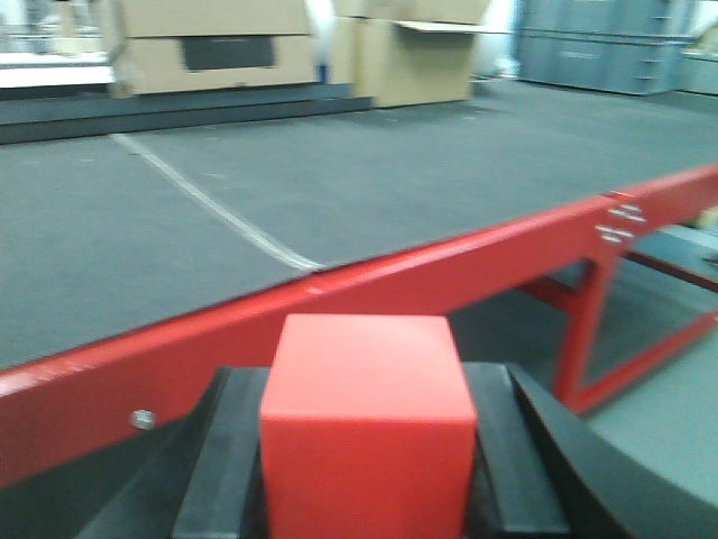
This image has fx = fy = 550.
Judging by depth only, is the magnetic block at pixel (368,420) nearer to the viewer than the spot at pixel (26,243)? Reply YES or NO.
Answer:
YES
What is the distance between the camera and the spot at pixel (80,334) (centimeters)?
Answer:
~55.1 cm
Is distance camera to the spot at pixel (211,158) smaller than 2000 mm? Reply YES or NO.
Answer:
YES
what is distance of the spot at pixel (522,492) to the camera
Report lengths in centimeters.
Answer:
~7.9 cm
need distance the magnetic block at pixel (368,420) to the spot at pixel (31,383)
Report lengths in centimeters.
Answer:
~50.9 cm
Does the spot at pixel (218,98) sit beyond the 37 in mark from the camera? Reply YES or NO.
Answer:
YES
